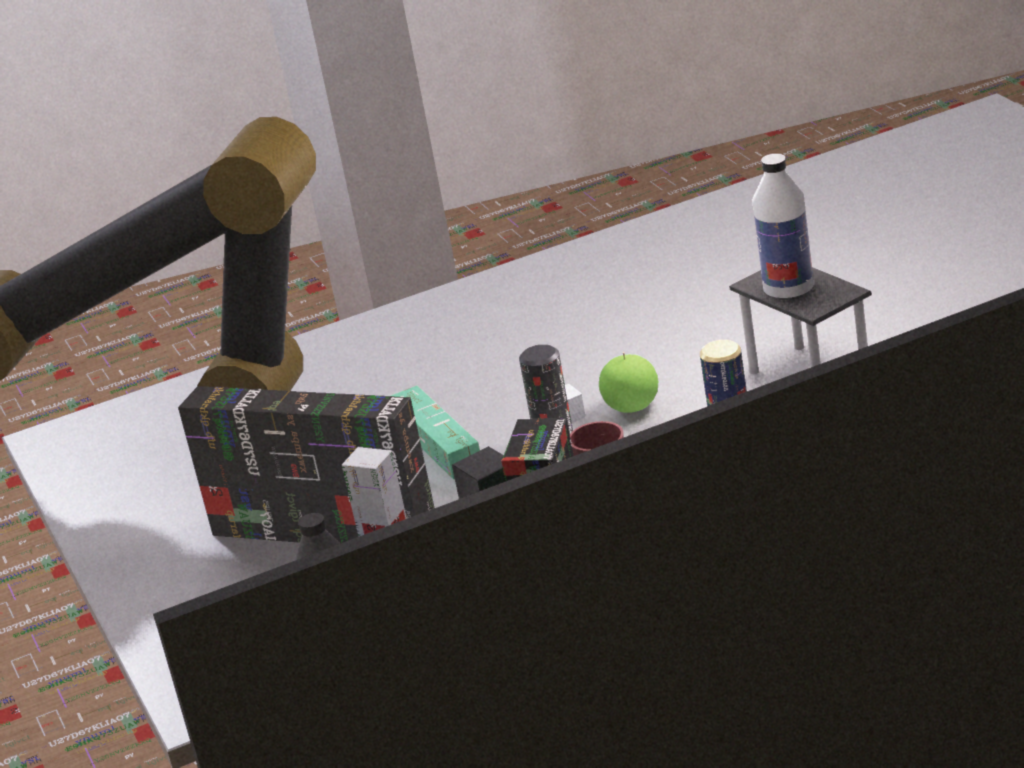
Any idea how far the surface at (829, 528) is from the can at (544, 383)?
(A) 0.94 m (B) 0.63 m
B

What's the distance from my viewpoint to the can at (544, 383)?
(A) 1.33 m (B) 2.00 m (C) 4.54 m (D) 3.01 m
D

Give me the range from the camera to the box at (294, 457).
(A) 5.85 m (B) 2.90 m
B

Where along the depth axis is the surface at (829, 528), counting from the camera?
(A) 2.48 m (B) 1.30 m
A

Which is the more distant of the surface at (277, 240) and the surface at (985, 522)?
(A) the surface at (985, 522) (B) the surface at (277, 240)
B

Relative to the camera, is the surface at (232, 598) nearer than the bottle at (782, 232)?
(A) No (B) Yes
B

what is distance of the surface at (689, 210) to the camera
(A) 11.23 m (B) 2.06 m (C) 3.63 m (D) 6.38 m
C

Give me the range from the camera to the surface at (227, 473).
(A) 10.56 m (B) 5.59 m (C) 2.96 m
C

